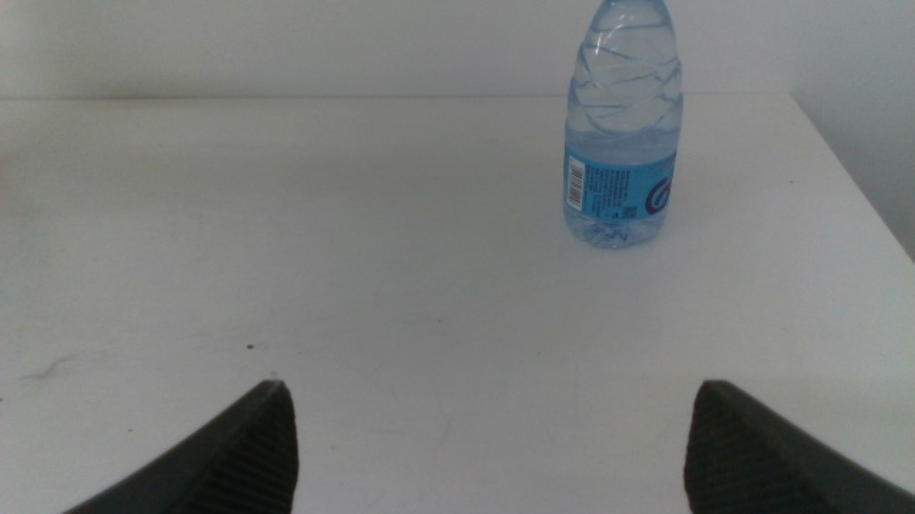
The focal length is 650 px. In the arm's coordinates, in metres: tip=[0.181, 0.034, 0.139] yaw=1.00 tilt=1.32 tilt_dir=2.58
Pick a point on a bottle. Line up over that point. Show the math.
Bottle: pixel (624, 116)
Spot straight below the gripper: below the image
Offset right in the image ≈ 0.081 m
Offset up in the image ≈ 0.254 m
Image right, in the arm's axes = (cos(yaw), sin(yaw)) = (cos(1.00), sin(1.00)) = (0.540, 0.841)
Image up, in the arm's axes = (-sin(yaw), cos(yaw)) = (-0.841, 0.540)
Move = offset right × image right + offset up × image up = 0.081 × (0.540, 0.841) + 0.254 × (-0.841, 0.540) = (-0.170, 0.205) m
Target = tip + move = (0.181, 0.034) + (-0.170, 0.205) = (0.011, 0.239) m
Length of the move = √((-0.170)² + 0.205²) = 0.266 m
Lined up before moving (within 0.02 m)? 0.266 ≥ 0.02, so no
